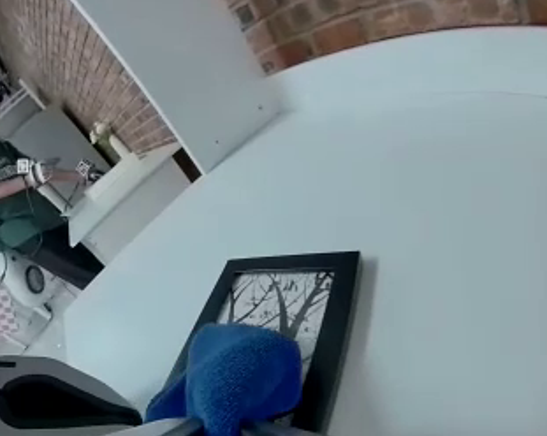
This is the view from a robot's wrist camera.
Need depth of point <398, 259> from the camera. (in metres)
0.179 metres
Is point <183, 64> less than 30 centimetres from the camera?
no
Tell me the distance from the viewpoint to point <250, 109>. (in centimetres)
55.0 centimetres
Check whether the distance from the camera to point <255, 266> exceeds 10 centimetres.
yes
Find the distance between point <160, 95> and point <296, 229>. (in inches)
13.7 inches
